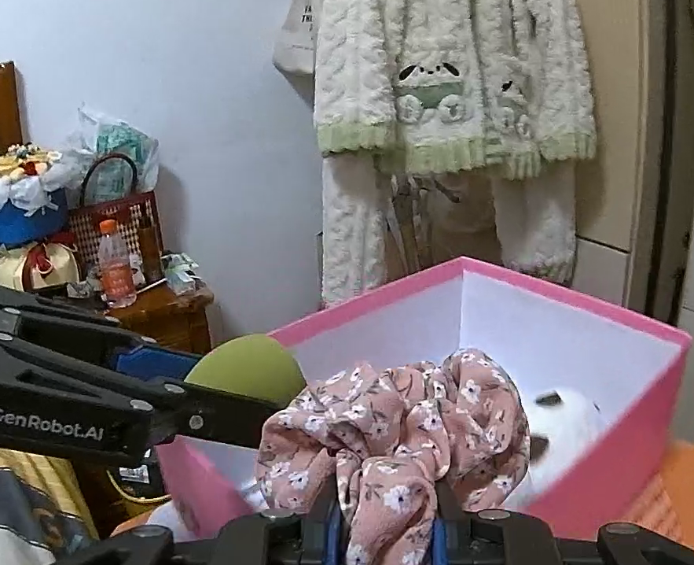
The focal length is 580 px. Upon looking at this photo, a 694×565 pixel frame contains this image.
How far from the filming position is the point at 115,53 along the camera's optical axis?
4.203 ft

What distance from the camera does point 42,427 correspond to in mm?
148

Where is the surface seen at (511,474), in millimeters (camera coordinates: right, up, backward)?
(45, -52, -150)

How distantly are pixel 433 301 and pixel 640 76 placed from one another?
88.4 cm

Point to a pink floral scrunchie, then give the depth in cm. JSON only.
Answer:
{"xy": [392, 436], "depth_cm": 13.9}

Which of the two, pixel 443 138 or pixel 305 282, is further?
pixel 305 282

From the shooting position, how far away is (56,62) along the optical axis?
3.971 ft

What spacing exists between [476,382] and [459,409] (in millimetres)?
11

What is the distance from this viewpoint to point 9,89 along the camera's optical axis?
1140mm

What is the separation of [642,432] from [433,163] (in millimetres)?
743

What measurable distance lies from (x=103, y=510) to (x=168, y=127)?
3.019ft

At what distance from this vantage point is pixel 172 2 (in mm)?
1307

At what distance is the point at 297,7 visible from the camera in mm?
1413

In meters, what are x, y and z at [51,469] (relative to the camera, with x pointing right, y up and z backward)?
(-0.540, -0.318, -0.924)

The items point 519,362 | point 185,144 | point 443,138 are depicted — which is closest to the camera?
point 519,362

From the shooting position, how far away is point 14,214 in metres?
1.050

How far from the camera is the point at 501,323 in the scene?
1.536ft

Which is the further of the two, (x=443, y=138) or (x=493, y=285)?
(x=443, y=138)
